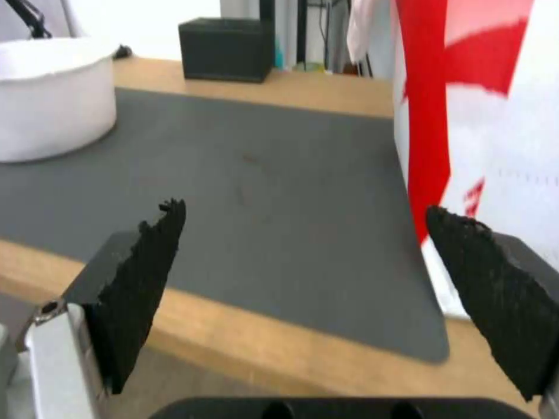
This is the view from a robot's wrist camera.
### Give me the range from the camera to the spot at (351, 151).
43.8 centimeters

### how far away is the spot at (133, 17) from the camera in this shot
87.9 centimeters

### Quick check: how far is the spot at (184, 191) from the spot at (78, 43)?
36.6 centimeters

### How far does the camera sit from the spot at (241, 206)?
34.5 centimeters

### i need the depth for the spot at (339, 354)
21.6 centimeters

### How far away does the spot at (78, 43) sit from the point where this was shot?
52.9 centimeters

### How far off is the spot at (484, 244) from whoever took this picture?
9.1 centimeters

